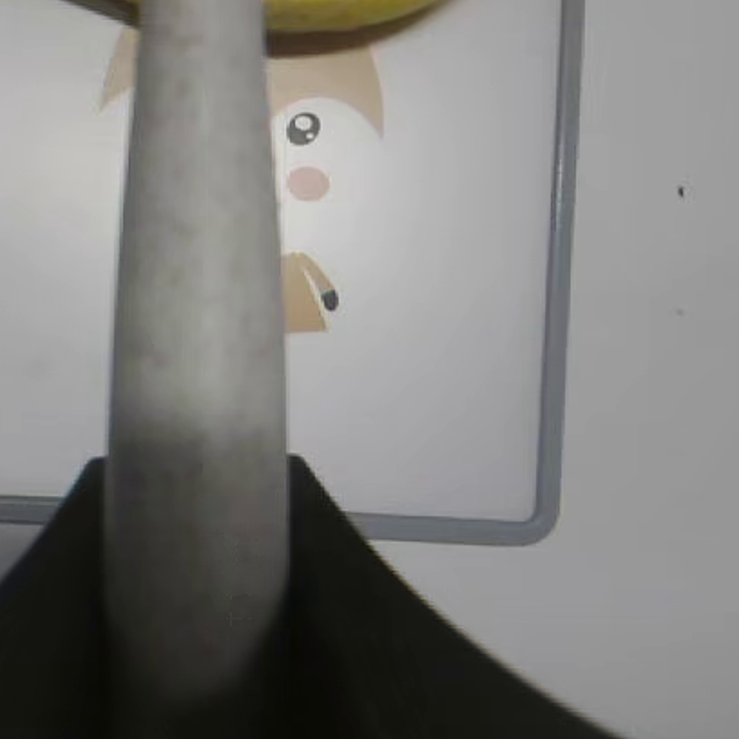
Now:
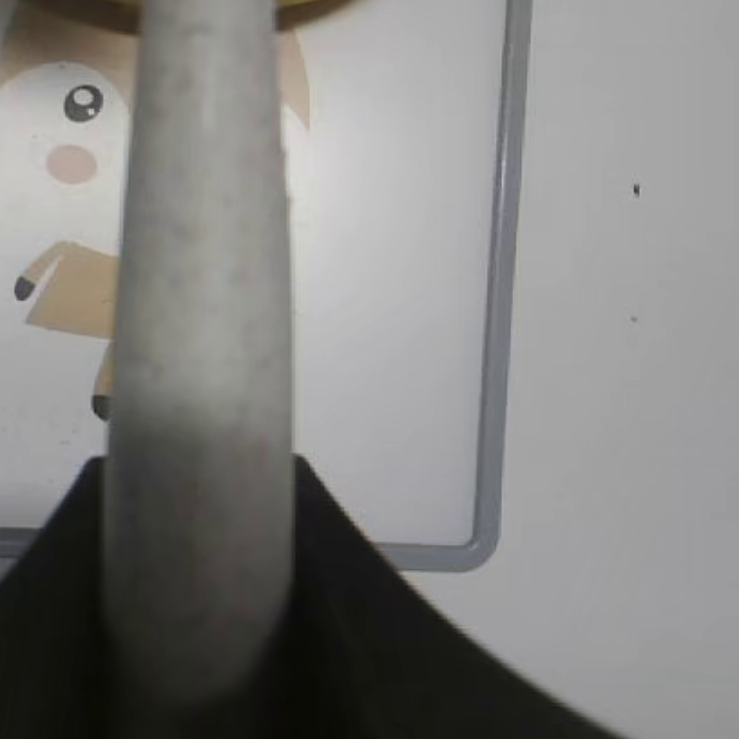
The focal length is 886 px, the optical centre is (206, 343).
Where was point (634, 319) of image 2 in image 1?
[681, 307]
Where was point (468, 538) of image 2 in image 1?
[529, 516]
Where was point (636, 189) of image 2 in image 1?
[681, 191]
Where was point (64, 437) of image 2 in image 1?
hidden
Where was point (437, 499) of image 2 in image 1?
[503, 471]
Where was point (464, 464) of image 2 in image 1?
[528, 440]
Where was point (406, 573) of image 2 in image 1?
[475, 540]
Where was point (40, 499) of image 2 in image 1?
hidden
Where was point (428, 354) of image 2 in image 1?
[493, 339]
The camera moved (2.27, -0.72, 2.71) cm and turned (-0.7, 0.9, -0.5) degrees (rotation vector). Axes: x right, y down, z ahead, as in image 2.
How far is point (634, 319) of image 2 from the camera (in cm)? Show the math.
In image 1: (681, 307)
Lens distortion: small
Without the rotation = (681, 307) rotated by (0.7, -0.9, 0.5) degrees = (664, 301)
Disparity in x = 664 - 634 = 30 px
Pixels from centre = 664 - 206 = 458 px
Depth = (focal length × move right - pixels from centre × move ahead) / disparity = (886 × 2.27 - 458 × 2.71) / 30 = (2011.22 - 1241.18) / 30 = 770.04 / 30 = 25.7 cm
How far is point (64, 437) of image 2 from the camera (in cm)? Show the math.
In image 1: hidden, so can't triangulate
Depth by eye ≈ 24.6 cm
